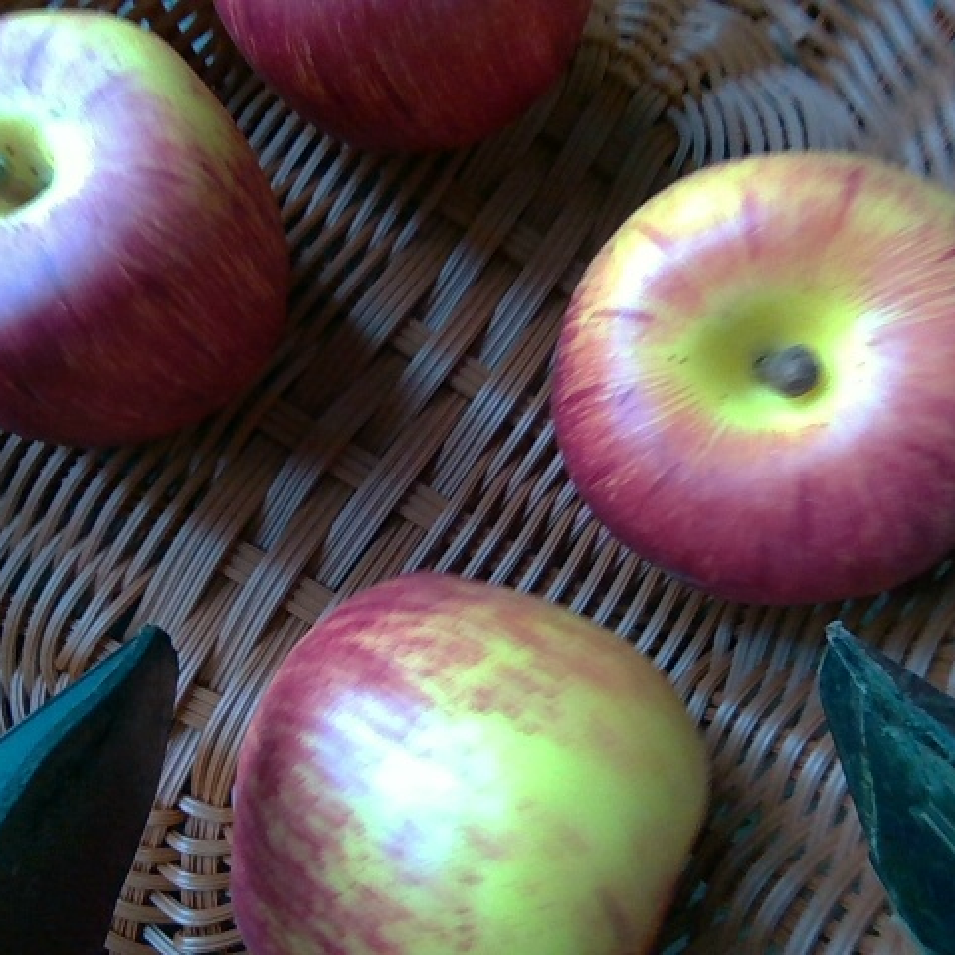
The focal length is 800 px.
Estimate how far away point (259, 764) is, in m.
0.103
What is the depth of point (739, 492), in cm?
11.1
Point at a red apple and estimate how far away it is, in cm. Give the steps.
Pixel: (802, 379)
Opposite edges: (800, 154), (800, 601)
Span in pixels = 601 - 154 = 447 px
Real span: about 6.4 cm
Depth = focal length * real span / span in pixels = 800 * 6.4 / 447 = 11.5 cm
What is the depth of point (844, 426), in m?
0.107
